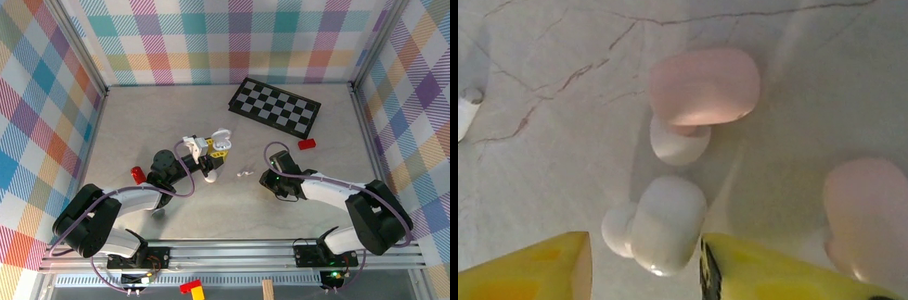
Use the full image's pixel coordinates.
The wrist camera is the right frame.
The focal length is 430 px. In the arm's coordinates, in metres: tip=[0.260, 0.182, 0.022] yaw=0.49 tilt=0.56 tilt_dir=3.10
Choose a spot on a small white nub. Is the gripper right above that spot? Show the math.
Small white nub: at (617, 228)
Going straight down, the gripper lands at: (646, 255)
Gap right in the image ≈ -0.010 m
Gap up in the image ≈ 0.002 m
Image right, in the arm's axes = (cos(yaw), sin(yaw)) = (cos(0.49), sin(0.49)) = (0.882, 0.471)
Image up, in the arm's axes = (-sin(yaw), cos(yaw)) = (-0.471, 0.882)
Move = gap right * image right + gap up * image up = -0.010 * (0.882, 0.471) + 0.002 * (-0.471, 0.882) = (-0.010, -0.003) m
Goal = tip + move = (0.260, 0.182) + (-0.010, -0.003) = (0.250, 0.179) m
Length of the move = sqrt((-0.010)^2 + (-0.003)^2) = 0.010 m
Lined up (within 0.02 m)? 0.010 < 0.02, so yes
